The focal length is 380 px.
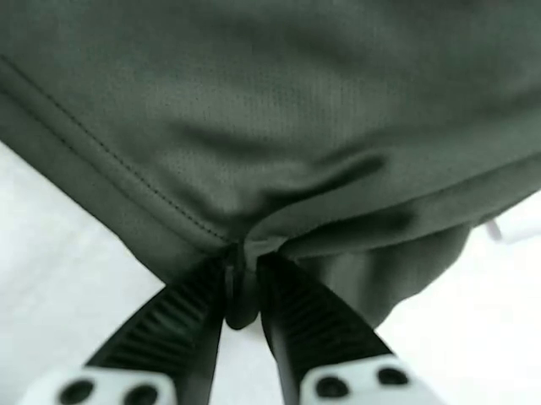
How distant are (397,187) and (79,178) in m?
0.099

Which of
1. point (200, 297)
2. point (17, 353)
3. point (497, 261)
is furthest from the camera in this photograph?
point (17, 353)

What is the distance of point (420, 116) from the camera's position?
113 millimetres

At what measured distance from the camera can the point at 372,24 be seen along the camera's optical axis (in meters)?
0.103

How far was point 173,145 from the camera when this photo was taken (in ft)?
0.370

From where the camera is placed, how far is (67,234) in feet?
0.423

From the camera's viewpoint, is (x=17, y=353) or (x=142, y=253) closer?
(x=142, y=253)

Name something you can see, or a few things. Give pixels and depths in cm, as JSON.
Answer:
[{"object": "dark cloth", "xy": [270, 127], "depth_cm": 10.9}]

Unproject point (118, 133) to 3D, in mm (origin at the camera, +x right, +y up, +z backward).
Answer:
(-45, 20, -113)

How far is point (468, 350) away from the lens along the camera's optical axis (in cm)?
13.6

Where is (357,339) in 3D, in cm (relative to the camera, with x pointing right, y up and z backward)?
(2.0, -3.1, -8.8)

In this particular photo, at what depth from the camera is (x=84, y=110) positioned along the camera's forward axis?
111mm

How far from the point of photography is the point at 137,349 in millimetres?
83

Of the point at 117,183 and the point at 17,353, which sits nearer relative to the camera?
the point at 117,183

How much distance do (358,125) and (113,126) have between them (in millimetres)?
72

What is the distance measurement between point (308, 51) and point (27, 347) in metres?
0.151

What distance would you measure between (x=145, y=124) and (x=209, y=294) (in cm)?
5.2

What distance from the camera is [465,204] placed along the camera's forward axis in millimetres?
119
